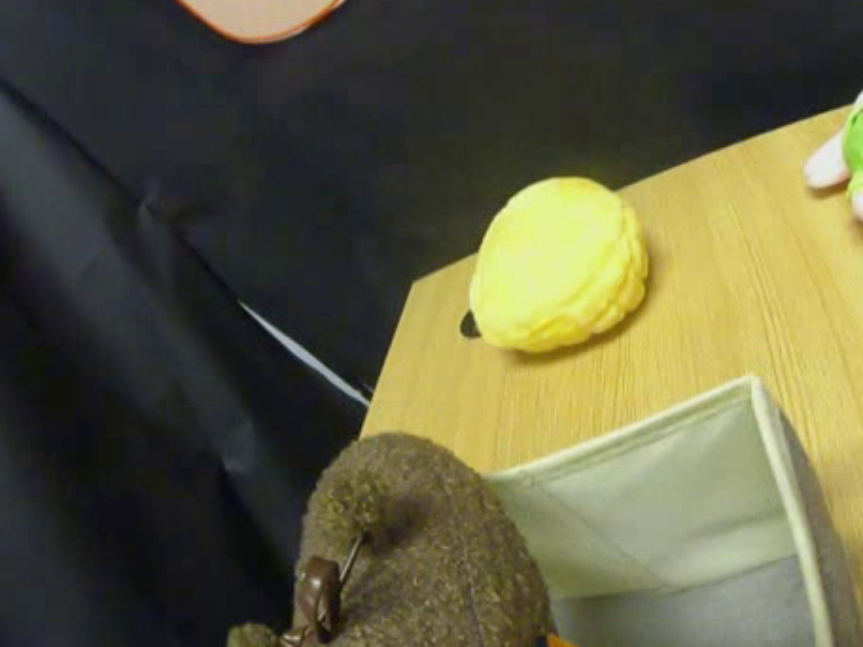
Tell me how wide the yellow knitted ball is. Report lengths in mm. Number only.
143
How far away does the yellow knitted ball sit from the point where this was shot? Report lengths in mm. Number only.
449
